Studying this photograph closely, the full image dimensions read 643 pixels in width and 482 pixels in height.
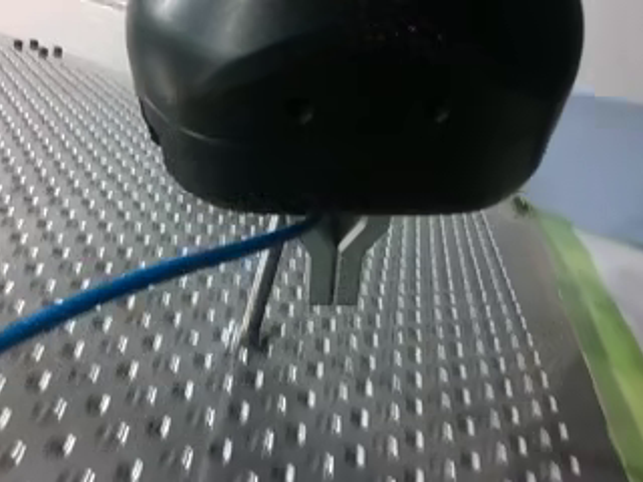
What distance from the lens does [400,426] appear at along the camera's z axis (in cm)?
21.8

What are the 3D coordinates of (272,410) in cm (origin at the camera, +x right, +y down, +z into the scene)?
(-1.7, 5.8, 20.5)

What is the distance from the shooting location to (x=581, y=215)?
69.8 centimetres

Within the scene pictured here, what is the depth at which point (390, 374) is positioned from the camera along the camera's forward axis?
250 millimetres

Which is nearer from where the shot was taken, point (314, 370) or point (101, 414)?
point (101, 414)

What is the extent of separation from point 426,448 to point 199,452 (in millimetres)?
81

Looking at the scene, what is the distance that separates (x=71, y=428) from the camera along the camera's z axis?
169mm

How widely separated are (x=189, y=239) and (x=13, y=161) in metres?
0.118

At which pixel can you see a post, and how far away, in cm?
[260, 296], 23.8 cm

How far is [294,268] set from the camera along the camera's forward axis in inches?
12.60

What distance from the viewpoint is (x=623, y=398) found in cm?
29.5

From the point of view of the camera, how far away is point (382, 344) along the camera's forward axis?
0.893 ft

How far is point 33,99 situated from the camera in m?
0.470

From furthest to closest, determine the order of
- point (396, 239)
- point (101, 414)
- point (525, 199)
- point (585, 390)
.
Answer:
point (525, 199)
point (396, 239)
point (585, 390)
point (101, 414)

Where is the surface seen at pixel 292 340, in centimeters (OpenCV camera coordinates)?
(-1.2, 4.1, 25.1)

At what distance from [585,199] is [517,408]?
53.8 cm

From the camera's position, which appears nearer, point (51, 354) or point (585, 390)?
point (51, 354)

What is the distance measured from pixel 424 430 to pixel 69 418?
122mm
